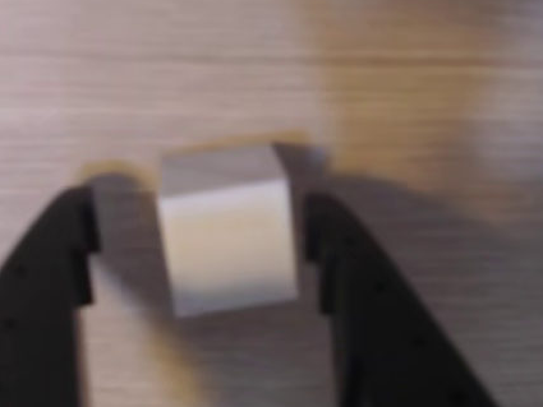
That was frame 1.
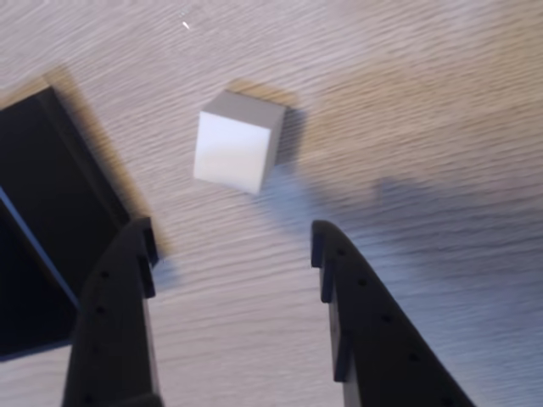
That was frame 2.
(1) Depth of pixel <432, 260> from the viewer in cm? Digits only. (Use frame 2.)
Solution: 14.0
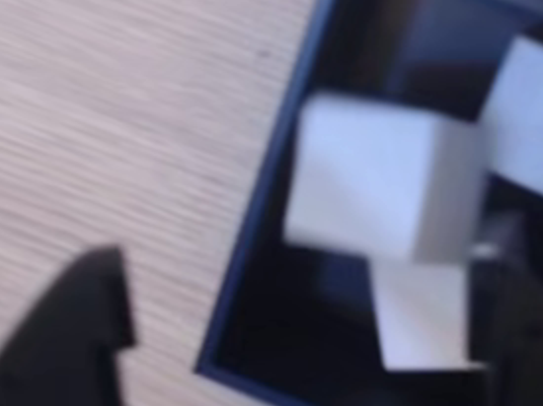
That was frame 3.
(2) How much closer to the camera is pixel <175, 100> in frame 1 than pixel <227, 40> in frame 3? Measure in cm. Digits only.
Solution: 8.9
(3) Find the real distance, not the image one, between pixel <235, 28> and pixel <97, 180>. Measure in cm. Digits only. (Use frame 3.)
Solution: 6.1
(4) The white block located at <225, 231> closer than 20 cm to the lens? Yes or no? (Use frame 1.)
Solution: yes
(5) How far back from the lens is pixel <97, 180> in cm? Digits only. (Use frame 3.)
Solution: 21.3
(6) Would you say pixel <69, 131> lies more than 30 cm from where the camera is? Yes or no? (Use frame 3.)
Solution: no
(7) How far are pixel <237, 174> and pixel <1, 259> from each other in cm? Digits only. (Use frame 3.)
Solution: 8.0
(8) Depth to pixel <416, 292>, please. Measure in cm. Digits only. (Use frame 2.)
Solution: 14.7
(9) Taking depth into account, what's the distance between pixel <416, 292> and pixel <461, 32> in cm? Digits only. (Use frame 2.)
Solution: 11.5
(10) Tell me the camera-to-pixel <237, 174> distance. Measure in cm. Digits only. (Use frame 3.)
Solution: 20.1
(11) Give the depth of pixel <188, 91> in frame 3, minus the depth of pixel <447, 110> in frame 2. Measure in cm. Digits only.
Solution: 8.4
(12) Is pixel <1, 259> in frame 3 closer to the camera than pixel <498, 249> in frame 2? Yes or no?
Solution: no
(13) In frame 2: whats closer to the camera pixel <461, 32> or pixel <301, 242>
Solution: pixel <461, 32>
